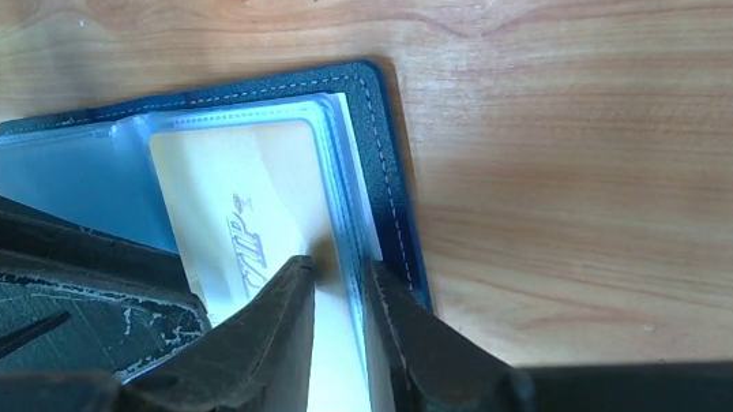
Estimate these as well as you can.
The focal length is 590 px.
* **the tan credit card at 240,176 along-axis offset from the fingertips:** 2.1 cm
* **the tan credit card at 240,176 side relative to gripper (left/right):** Left
